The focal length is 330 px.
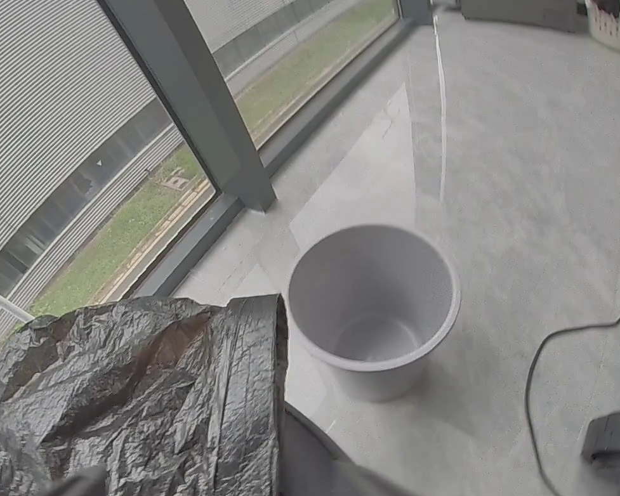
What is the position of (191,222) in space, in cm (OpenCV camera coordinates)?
(-34.1, -8.0, 91.7)

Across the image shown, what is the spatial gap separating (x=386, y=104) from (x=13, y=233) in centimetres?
119.9

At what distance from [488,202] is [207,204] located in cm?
75.0

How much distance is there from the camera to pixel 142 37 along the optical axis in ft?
1.836

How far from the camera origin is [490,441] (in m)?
0.466

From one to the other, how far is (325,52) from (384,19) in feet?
1.961

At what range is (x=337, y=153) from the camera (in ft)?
3.442

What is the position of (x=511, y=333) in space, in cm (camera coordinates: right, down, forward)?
(38.4, 14.4, 57.7)

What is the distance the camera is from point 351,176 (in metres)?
0.964

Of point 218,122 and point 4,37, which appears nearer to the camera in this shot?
point 4,37

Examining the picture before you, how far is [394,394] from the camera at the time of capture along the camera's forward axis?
51.8cm

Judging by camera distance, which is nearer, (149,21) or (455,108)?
(149,21)

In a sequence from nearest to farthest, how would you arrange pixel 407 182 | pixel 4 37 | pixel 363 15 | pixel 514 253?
1. pixel 4 37
2. pixel 514 253
3. pixel 407 182
4. pixel 363 15

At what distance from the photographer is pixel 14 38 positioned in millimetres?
397

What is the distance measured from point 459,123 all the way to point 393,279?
2.363 feet

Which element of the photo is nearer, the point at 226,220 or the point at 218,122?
the point at 218,122

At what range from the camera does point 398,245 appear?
0.490 m

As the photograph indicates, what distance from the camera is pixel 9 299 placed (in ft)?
1.647

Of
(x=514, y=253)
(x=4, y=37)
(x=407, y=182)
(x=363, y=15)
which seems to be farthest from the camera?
(x=363, y=15)

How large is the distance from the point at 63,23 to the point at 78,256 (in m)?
0.516

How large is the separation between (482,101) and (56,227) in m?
1.309

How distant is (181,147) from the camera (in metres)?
0.822

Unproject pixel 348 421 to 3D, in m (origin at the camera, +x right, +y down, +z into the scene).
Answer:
(0.080, 0.303, 0.542)
